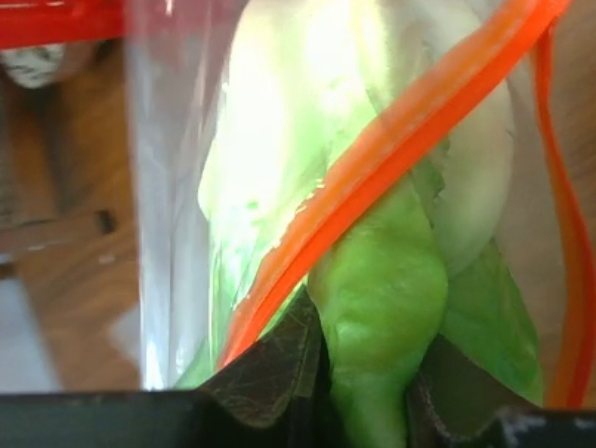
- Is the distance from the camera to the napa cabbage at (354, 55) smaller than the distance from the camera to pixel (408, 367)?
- no
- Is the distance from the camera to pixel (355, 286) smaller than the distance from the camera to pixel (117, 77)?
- yes
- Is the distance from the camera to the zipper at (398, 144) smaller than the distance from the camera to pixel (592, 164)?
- yes
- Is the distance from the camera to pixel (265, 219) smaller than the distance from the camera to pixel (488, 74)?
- no
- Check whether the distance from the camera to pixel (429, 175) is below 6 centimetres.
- no
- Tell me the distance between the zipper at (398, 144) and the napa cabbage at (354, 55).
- 2.6 centimetres
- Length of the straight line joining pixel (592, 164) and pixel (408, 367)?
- 21.2 centimetres
